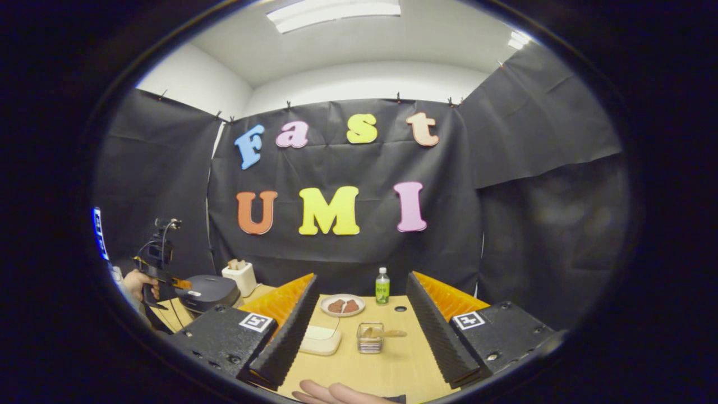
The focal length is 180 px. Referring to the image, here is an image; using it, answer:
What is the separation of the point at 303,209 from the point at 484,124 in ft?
4.062

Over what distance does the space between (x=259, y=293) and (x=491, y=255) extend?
4.245ft

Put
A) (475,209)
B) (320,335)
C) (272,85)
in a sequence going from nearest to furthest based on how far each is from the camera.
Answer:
(320,335)
(475,209)
(272,85)

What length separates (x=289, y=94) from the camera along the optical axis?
1544 mm

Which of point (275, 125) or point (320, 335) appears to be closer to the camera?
point (320, 335)

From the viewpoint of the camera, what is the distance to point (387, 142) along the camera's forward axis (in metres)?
1.058

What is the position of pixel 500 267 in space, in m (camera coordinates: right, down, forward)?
(0.757, 0.377, 0.706)

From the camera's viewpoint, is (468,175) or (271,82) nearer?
(468,175)

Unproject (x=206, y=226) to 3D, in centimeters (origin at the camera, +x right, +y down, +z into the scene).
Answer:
(-108.3, 16.9, 92.6)

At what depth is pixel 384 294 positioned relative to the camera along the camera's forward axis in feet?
2.340

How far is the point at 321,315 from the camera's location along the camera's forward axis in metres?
0.617

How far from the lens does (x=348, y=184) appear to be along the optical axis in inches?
40.89

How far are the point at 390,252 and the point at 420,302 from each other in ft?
2.936

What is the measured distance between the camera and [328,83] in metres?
1.509

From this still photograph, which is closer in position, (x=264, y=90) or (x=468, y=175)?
(x=468, y=175)

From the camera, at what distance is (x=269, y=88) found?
1.622 m

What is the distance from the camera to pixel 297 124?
107.2 centimetres

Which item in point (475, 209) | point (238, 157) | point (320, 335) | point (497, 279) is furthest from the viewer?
point (238, 157)

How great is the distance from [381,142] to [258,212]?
35.97 inches

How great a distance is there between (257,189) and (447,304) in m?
1.197

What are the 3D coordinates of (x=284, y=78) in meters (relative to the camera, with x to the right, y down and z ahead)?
(-0.963, -1.836, 1.612)

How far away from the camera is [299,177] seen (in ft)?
3.426

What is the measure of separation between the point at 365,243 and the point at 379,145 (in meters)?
0.657
